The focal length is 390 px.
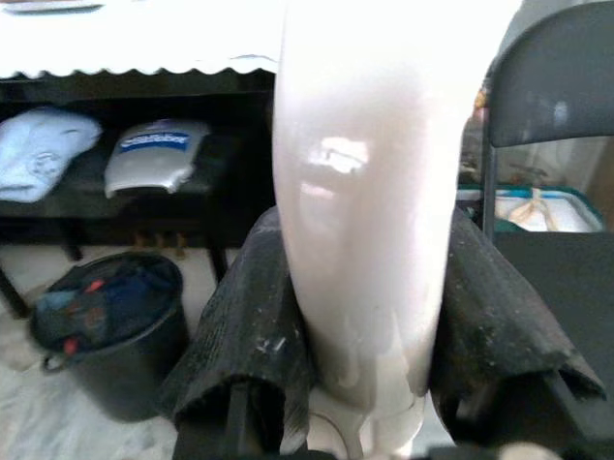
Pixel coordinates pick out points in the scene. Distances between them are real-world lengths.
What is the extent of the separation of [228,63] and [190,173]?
0.221 metres

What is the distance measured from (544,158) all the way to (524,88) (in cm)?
72.0

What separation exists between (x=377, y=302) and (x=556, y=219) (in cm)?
104.2

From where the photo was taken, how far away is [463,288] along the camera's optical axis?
6.0 centimetres

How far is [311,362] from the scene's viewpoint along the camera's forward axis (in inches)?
2.65

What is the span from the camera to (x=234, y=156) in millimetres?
822

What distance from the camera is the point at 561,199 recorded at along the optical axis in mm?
943

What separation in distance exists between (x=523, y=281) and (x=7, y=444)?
1060mm

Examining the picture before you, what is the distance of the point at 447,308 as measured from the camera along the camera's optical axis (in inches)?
2.37

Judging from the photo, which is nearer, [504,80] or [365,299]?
[365,299]

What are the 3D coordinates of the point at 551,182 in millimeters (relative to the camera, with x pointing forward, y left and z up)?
(1123, -708, 138)

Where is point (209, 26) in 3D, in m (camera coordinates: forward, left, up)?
(0.610, 0.153, 0.320)

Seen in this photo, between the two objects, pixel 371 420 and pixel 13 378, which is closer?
pixel 371 420

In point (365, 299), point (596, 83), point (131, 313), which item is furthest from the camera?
point (131, 313)

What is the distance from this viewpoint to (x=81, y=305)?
750 mm

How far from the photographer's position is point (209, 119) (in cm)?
86.3

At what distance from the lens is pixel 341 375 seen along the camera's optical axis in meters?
0.064
